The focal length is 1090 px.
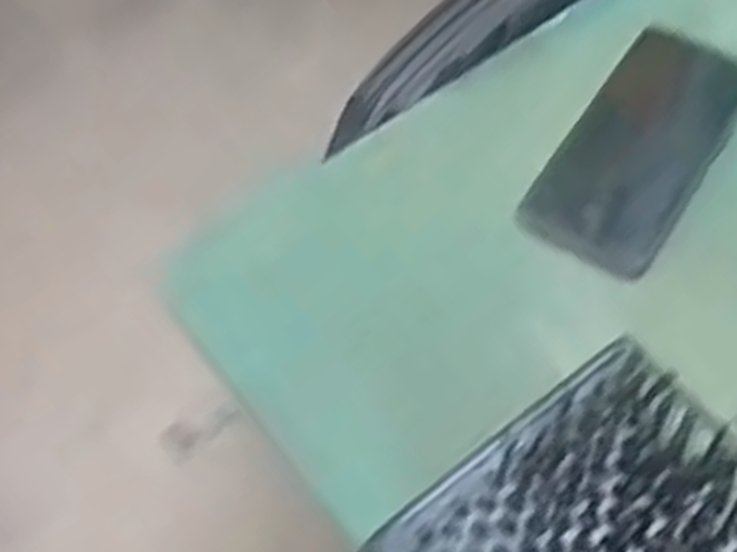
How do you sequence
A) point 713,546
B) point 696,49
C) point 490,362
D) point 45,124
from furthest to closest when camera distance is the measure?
point 45,124, point 696,49, point 490,362, point 713,546

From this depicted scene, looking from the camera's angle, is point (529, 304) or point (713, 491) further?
point (529, 304)

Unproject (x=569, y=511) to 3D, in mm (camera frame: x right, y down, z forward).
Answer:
(76, 89, 411)

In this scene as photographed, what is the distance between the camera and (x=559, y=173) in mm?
591

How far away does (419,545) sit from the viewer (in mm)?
412

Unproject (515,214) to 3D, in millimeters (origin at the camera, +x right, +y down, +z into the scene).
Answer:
(79, -33, 583)

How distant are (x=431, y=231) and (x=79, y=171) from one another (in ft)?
3.185

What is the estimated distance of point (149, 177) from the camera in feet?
4.814

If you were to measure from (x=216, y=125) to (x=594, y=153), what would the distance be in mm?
953

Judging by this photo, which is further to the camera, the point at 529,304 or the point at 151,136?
the point at 151,136

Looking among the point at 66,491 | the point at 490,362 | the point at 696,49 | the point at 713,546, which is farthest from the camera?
the point at 66,491

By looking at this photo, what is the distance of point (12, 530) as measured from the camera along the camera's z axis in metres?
1.243

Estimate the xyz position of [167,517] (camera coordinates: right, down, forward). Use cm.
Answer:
(-21.4, 25.7, 118.2)

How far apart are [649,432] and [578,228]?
18.0cm

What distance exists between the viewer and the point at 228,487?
1151mm

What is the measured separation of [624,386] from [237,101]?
1.149m

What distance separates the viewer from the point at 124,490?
1221 mm

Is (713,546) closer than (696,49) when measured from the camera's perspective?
Yes

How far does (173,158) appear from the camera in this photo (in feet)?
4.842

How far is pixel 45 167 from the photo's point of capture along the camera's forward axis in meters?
1.452

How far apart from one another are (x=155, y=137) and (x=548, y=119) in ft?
3.116

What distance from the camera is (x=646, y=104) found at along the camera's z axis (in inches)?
24.18

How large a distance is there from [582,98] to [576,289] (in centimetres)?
12.4
